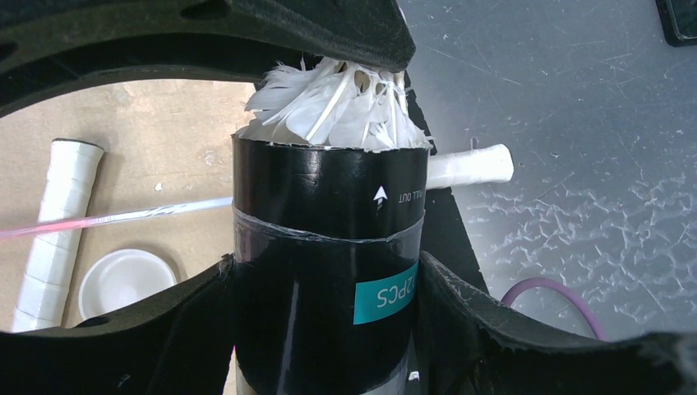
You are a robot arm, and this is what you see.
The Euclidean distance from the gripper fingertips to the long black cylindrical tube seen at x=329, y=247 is 5.6 cm.
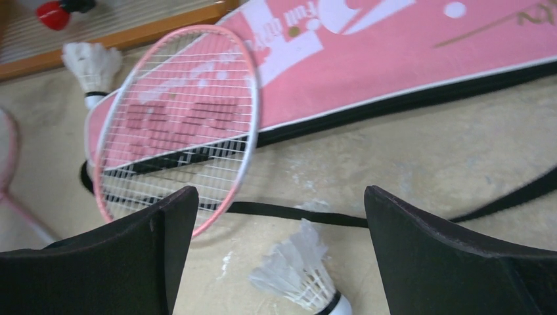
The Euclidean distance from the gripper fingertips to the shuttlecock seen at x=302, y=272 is 8.5 cm.
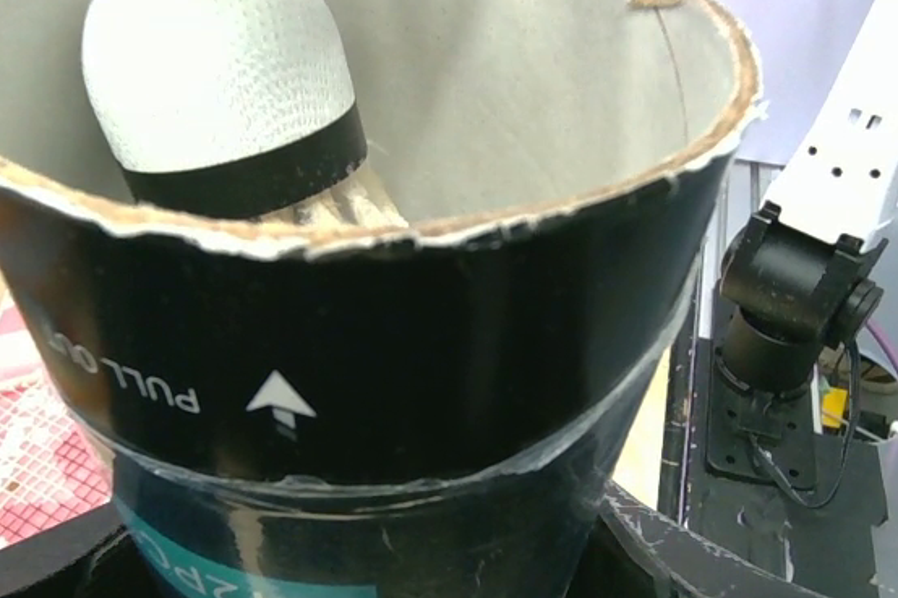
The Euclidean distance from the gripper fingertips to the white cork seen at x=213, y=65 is 9.1 cm.
